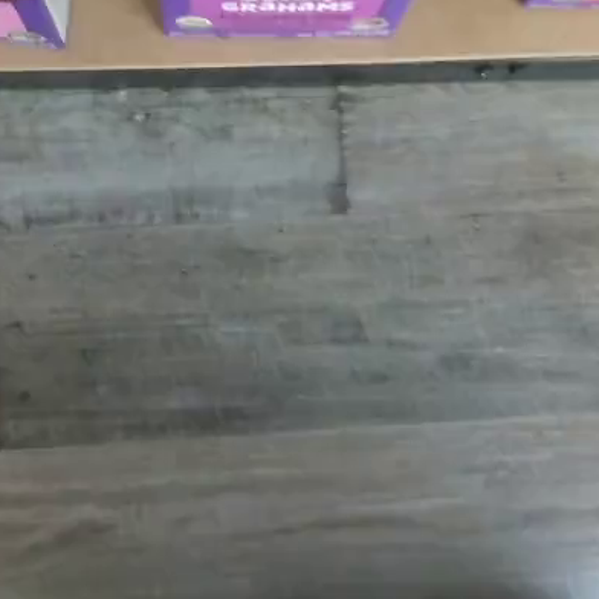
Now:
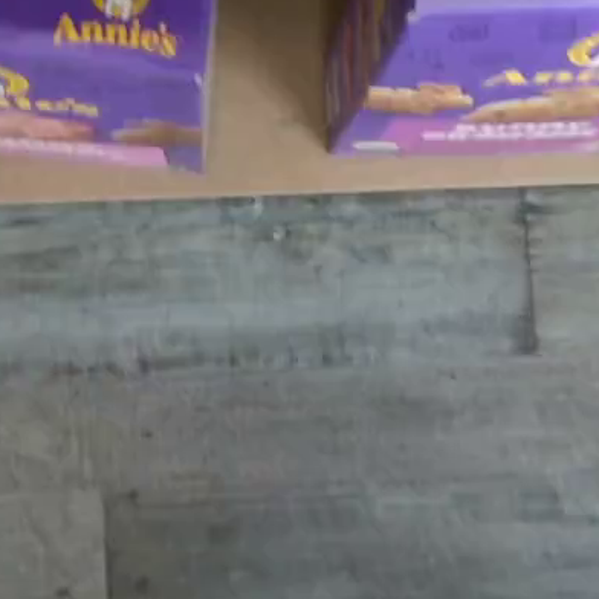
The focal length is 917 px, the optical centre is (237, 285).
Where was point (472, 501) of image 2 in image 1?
[294, 330]
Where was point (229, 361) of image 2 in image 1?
[99, 218]
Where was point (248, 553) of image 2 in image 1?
[112, 372]
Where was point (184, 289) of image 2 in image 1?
[61, 160]
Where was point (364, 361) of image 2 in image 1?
[209, 218]
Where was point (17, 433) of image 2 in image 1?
out of view
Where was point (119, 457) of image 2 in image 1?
[7, 295]
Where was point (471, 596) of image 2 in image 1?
[292, 405]
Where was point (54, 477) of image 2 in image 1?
out of view
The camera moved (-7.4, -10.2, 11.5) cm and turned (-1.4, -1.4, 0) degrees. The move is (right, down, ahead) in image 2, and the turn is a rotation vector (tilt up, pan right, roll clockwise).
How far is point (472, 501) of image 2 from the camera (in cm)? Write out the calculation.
In image 1: (294, 330)
Lens distortion: small
With the camera's turn undone = (294, 330) rotated by (1.4, 1.4, 0) degrees = (316, 308)
Disparity in y = 308 - 501 = -193 px
Pixels from centre = 308 - 285 = 23 px
Depth = (focal length * move down - pixels from centre * move ahead) / disparity = (917 * (-10.2) - 23 * 11.5) / (-193) = (-9353.4 - 264.5) / (-193) = -9617.9 / (-193) = 49.8 cm
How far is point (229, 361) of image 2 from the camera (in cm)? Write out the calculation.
In image 1: (99, 218)
Lens distortion: small
With the camera's turn undone = (99, 218) rotated by (1.4, 1.4, 0) degrees = (122, 196)
Disparity in y = 196 - 361 = -165 px
Pixels from centre = 196 - 285 = -89 px
Depth = (focal length * move down - pixels from centre * move ahead) / disparity = (917 * (-10.2) - (-89) * 11.5) / (-165) = (-9353.4 - (-1023.5)) / (-165) = -8329.9 / (-165) = 50.5 cm
